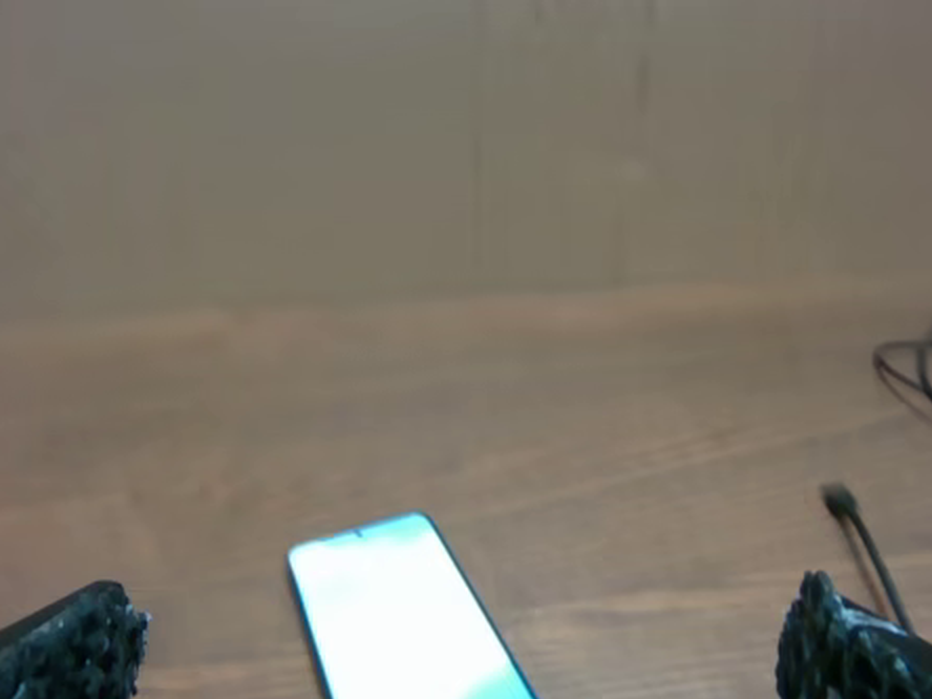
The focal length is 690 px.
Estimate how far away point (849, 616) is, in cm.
8.4
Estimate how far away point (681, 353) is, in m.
0.545
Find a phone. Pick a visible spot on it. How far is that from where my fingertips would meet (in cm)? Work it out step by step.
Where the fingertips would meet: at (463, 620), depth ≈ 9.5 cm
Phone: at (429, 689), depth ≈ 26.9 cm
Ahead = object depth - fingertip depth = 26.9 - 9.5 = 17.4 cm
Right of the fingertips ≈ -1.5 cm
Down from the fingertips ≈ 8.9 cm
Straight-line distance = √(ahead² + right² + down²) = √(17.4² + (-1.5)² + 8.9²) = 19.6 cm
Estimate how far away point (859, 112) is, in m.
0.645
